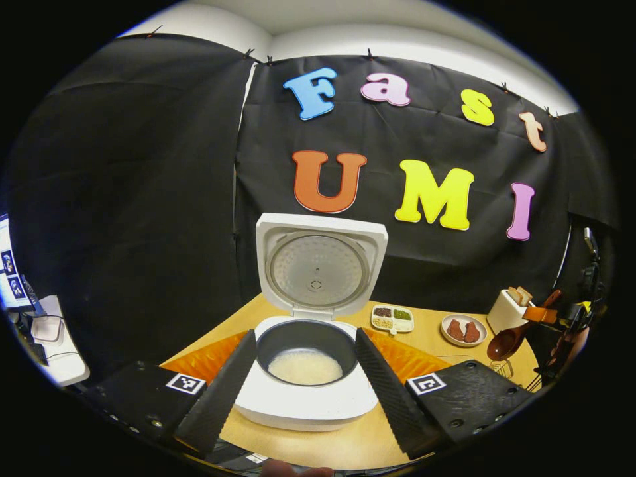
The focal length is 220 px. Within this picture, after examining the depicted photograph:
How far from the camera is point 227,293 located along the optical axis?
3.094 feet

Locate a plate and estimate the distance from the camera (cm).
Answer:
(463, 329), 53.2 cm

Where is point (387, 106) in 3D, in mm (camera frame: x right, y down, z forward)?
(295, -631, 696)

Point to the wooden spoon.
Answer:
(505, 342)

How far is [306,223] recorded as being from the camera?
0.335 meters

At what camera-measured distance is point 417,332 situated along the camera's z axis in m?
0.554

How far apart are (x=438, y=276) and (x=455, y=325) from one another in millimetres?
296

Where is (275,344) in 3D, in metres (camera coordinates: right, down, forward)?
(-0.085, 0.246, 0.378)

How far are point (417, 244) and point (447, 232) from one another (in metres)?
0.148

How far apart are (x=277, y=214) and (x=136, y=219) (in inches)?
22.80

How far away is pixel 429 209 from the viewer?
30.35 inches

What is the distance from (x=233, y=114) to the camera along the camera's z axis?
29.13 inches

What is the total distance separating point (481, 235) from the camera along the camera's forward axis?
0.715 meters

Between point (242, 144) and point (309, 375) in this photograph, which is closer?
point (309, 375)

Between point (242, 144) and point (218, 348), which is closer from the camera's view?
point (218, 348)

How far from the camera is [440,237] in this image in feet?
2.560

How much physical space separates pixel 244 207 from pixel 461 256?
99.6cm

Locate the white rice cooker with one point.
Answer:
(307,397)

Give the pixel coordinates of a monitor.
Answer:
[4,265]

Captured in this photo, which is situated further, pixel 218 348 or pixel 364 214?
pixel 364 214

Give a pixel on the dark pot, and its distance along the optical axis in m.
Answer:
[304, 366], 0.368 m

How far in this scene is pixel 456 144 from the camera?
665mm
